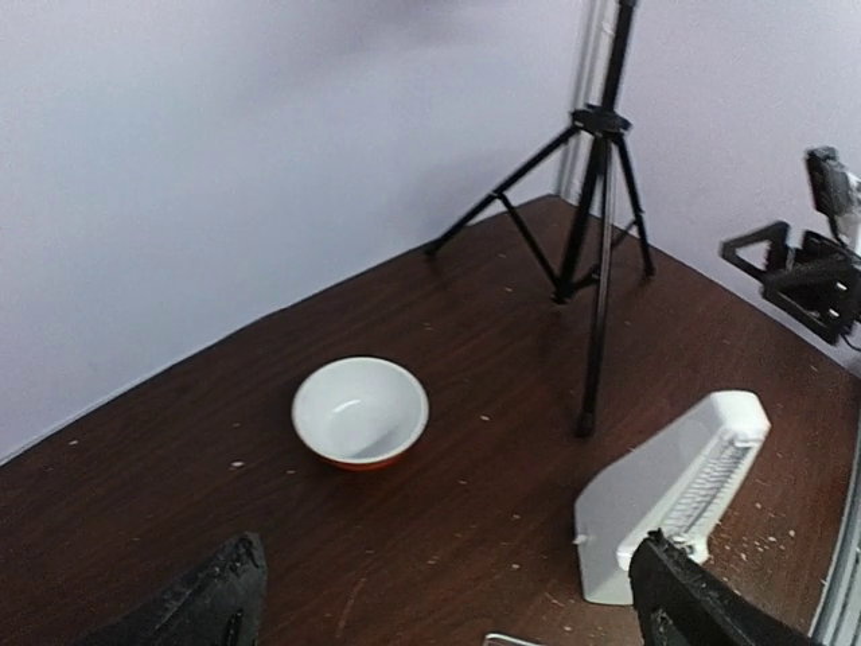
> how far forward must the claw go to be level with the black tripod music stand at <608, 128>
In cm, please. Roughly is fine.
About 39 cm
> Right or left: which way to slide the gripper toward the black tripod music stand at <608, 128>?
Right
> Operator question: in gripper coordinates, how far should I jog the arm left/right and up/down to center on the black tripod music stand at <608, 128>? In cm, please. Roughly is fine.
16 cm right, 11 cm up
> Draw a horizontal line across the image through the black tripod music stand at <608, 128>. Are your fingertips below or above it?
Below
